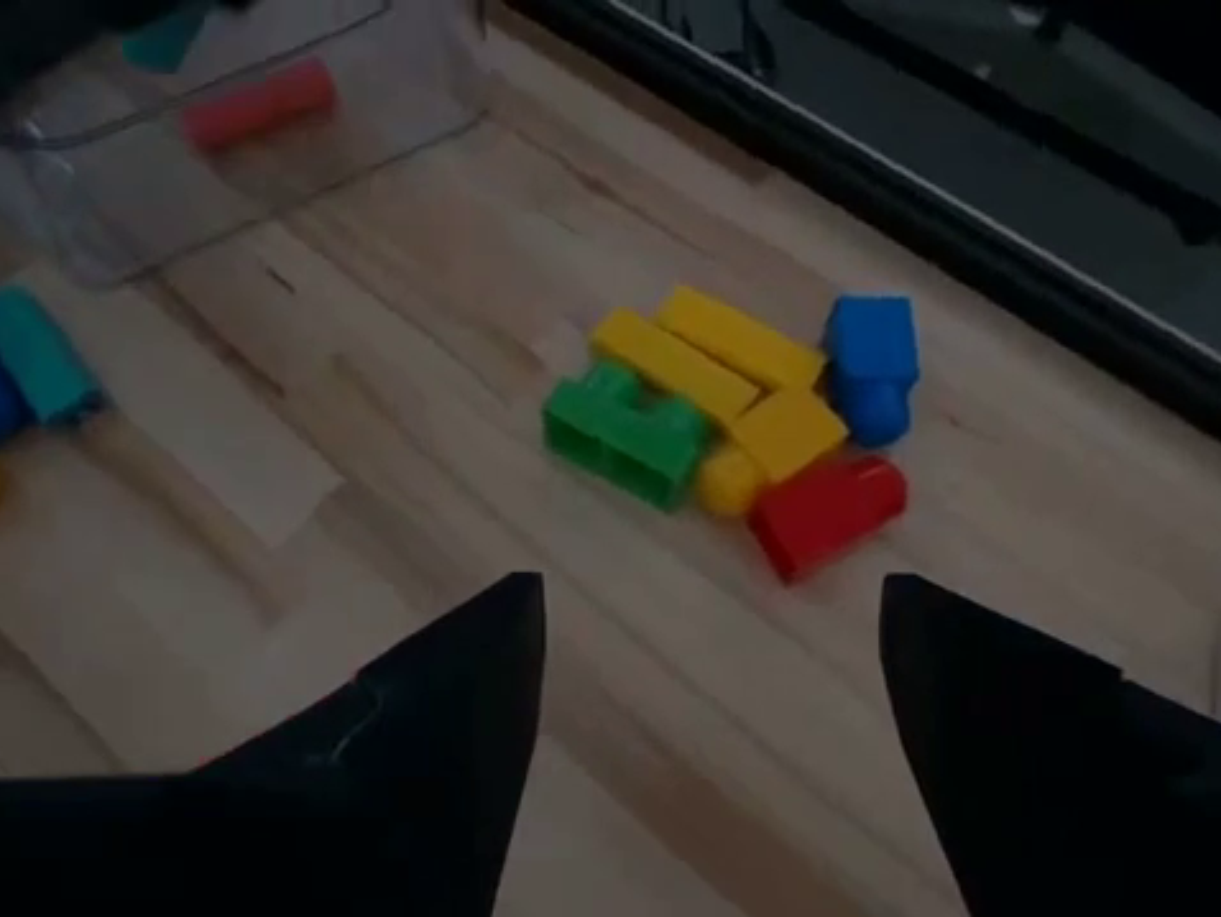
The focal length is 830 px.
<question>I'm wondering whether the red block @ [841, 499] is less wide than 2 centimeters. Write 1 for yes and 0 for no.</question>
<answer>0</answer>
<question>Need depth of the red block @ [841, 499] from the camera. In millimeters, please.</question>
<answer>About 319 millimeters.</answer>
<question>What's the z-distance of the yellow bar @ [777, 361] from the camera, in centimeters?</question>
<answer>About 35.8 centimeters.</answer>
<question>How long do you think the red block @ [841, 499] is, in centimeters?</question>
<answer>About 6.0 centimeters.</answer>
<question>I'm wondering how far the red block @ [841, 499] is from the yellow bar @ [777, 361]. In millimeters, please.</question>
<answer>About 72 millimeters.</answer>
